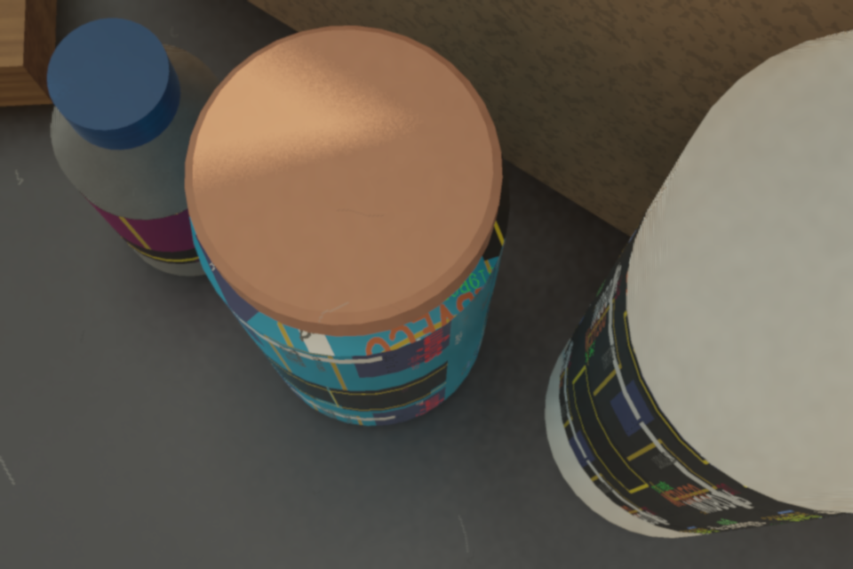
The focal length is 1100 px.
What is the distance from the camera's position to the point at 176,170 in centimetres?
29.0

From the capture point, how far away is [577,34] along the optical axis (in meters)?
0.271

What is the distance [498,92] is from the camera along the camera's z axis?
1.077ft

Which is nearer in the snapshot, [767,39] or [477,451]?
[767,39]

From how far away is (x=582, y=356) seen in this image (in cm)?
26.5

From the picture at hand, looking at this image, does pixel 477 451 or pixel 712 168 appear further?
pixel 477 451

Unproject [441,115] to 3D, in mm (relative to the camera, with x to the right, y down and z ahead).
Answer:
(3, -35, 226)

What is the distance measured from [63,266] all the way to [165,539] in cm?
9.6

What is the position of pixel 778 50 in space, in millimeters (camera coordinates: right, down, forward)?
(73, -48, 227)

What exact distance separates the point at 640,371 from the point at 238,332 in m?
0.185

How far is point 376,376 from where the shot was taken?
0.851 feet

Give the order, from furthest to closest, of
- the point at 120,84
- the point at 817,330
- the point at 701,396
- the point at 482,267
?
the point at 120,84 → the point at 482,267 → the point at 701,396 → the point at 817,330

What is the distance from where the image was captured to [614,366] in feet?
0.734

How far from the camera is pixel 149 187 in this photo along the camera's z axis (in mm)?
290

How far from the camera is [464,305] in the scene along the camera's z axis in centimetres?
23.6

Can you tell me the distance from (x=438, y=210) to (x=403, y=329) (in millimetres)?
28

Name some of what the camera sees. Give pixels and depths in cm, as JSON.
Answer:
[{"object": "jar", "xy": [352, 217], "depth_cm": 22.0}]

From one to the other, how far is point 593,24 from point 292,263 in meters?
0.099
